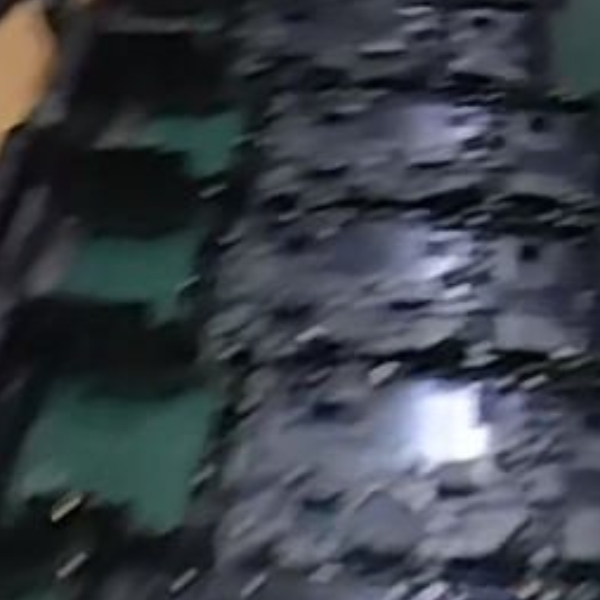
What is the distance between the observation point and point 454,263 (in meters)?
0.464

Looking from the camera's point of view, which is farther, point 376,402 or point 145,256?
point 145,256

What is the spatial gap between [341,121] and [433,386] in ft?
0.492

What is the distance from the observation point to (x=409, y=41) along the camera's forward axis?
0.578 meters

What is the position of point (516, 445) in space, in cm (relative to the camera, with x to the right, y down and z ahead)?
(6.5, 4.3, 40.1)

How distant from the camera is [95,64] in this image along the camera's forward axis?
536 mm

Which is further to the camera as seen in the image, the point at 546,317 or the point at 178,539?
the point at 546,317

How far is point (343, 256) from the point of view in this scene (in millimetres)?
468

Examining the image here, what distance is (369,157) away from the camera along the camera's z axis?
510mm

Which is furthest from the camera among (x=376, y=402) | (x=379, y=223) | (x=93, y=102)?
(x=93, y=102)

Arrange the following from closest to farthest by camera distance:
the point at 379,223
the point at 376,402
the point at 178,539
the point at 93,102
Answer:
1. the point at 178,539
2. the point at 376,402
3. the point at 379,223
4. the point at 93,102

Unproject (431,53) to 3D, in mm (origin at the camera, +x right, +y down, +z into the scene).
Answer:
(57, -108, 566)

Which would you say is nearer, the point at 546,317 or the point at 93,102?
the point at 546,317

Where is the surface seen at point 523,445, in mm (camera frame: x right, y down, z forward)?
(67, 43, 402)

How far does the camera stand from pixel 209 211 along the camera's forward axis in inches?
18.80

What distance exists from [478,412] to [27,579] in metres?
0.142

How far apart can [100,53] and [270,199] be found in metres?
0.104

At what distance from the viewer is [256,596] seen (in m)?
0.369

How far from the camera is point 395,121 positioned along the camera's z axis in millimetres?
527

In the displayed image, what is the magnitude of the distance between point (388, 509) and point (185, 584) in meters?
0.063

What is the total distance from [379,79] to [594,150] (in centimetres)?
9.7

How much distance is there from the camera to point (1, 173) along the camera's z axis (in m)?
0.441

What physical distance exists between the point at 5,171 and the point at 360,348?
0.133 metres
